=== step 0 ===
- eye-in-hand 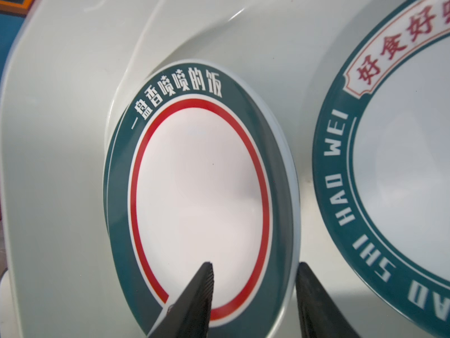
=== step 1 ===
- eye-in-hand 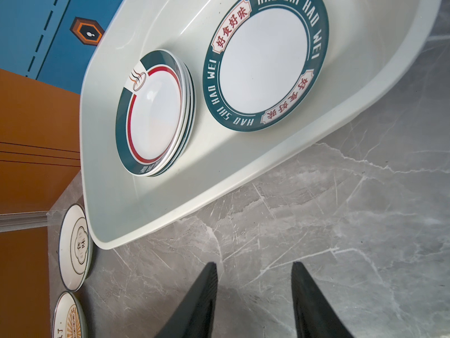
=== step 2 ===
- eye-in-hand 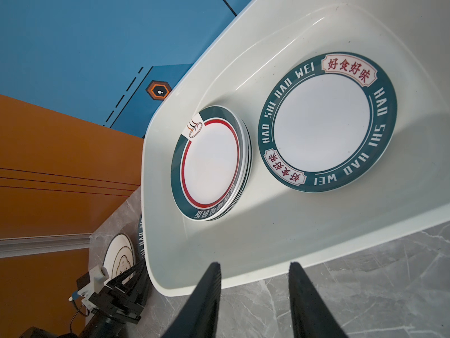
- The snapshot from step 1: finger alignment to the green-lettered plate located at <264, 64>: right 1.8 centimetres, then up 8.4 centimetres
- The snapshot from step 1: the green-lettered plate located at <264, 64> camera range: 25.7 centimetres
